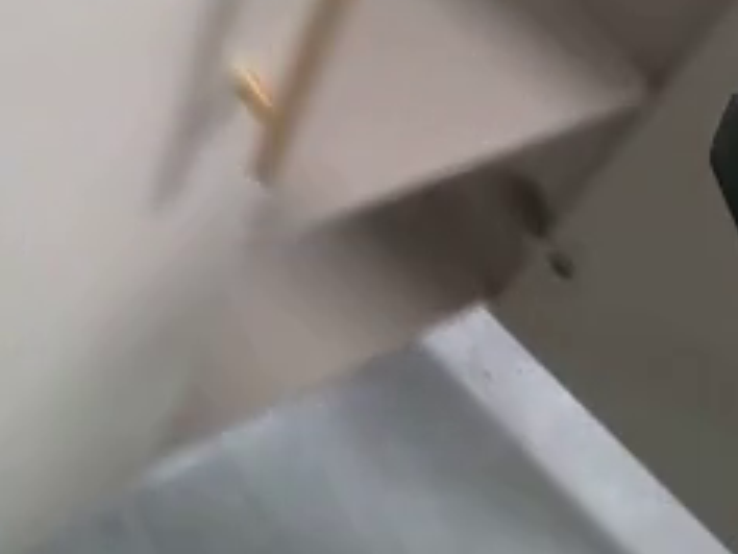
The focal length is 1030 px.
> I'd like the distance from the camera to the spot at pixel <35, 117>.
0.311 m
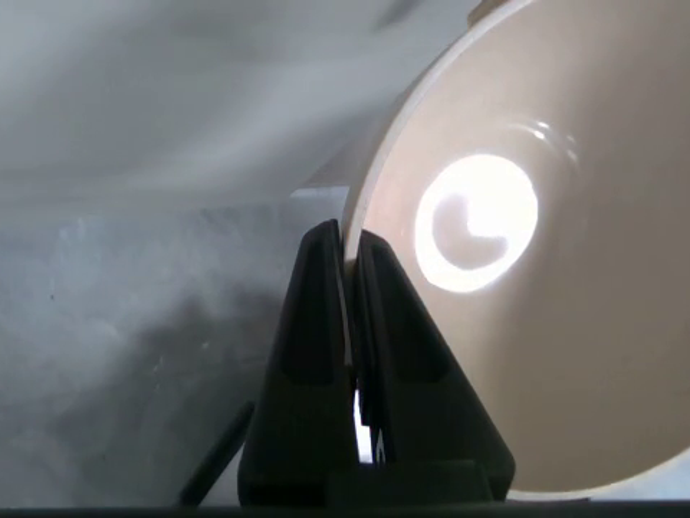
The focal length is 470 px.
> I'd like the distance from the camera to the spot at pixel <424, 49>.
0.282 m
